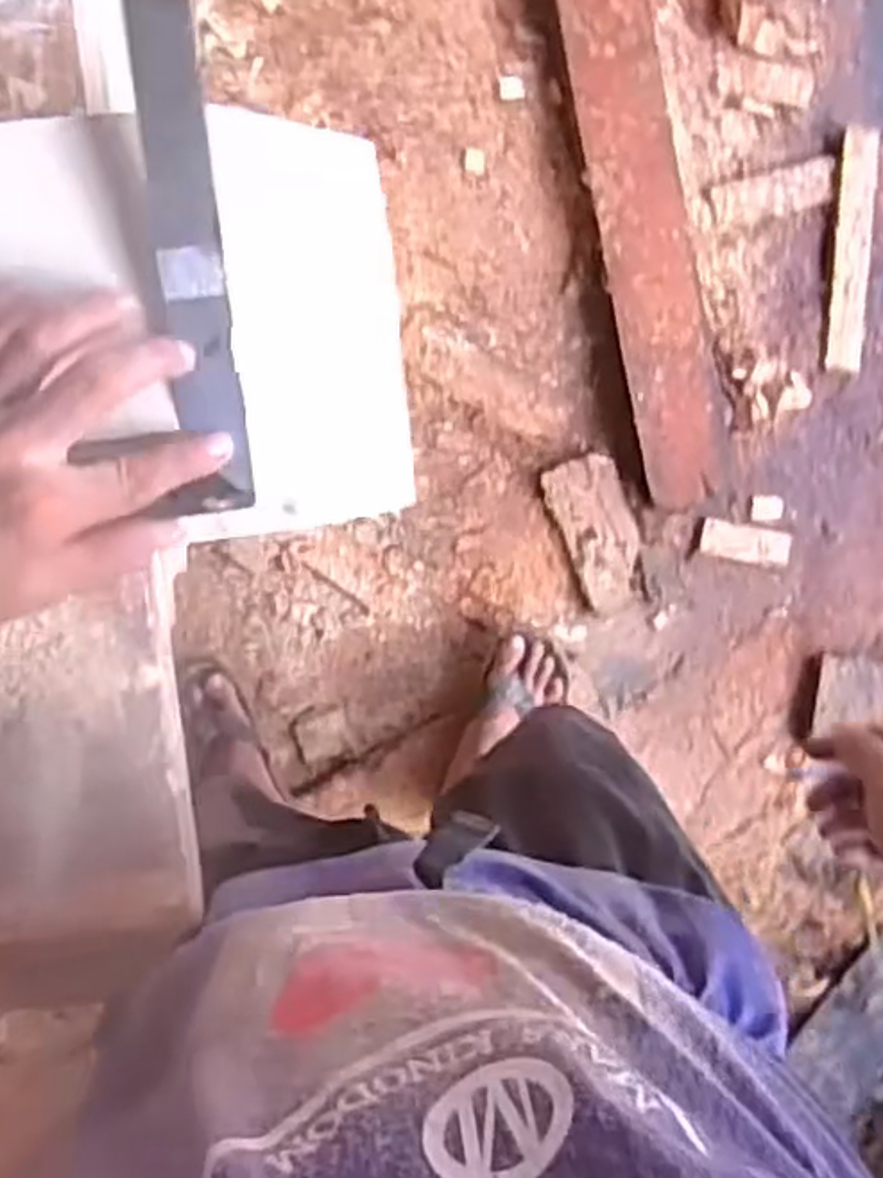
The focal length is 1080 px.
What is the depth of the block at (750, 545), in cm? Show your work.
Opposite edges: (699, 536), (791, 550)
Real size ≈ 11.8 cm
Apparent size = √((791 − 699)² + (550 − 536)²) = 93 px
Distance from the camera = focal length × real size / apparent size = 1080 × 11.8 / 93 = 137.0 cm
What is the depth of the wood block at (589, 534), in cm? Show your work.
Opposite edges: (570, 459), (627, 609)
Real size ≈ 19.8 cm
Apparent size = √((627 − 570)² + (609 − 459)²) = 160 px
Distance from the camera = focal length × real size / apparent size = 1080 × 19.8 / 160 = 133.7 cm
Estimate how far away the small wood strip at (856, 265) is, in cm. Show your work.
Opposite edges: (861, 125), (843, 374)
Real size ≈ 31.2 cm
Apparent size = √((861 − 843)² + (374 − 125)²) = 250 px
Distance from the camera = focal length × real size / apparent size = 1080 × 31.2 / 250 = 134.8 cm
